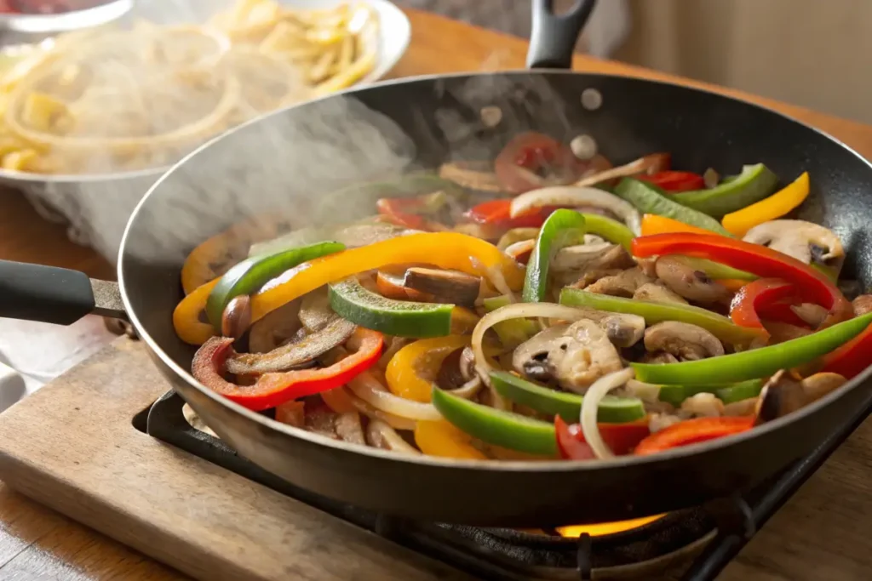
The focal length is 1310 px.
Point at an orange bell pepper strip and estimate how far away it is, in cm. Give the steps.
Location: (356, 263)
Endpoints: (173, 313), (495, 247)
Size in the image = √((495 - 173)² + (313 - 247)²) = 329 px
Actual size ≈ 12.2 cm
Distance = focal length · actual size / size in the image = 1310 · 12.2 / 329 = 48.6 cm
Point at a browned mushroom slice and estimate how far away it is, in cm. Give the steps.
Location: (294, 350)
Endpoints: (229, 371), (355, 327)
Size in the image = √((355 - 229)² + (371 - 327)²) = 133 px
Actual size ≈ 4.7 cm
Distance = focal length · actual size / size in the image = 1310 · 4.7 / 133 = 46.3 cm
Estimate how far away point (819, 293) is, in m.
0.47
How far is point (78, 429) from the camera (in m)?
0.47
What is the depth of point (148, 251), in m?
0.49
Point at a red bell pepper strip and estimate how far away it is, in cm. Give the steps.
Location: (753, 264)
Endpoints: (633, 240), (850, 304)
Size in the image = √((850 - 633)² + (304 - 240)²) = 226 px
Actual size ≈ 8.2 cm
Distance = focal length · actual size / size in the image = 1310 · 8.2 / 226 = 47.5 cm
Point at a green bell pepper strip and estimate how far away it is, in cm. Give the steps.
Location: (662, 314)
Endpoints: (559, 293), (760, 334)
Size in the image = √((760 - 559)² + (334 - 293)²) = 205 px
Actual size ≈ 7.1 cm
Distance = focal length · actual size / size in the image = 1310 · 7.1 / 205 = 45.4 cm
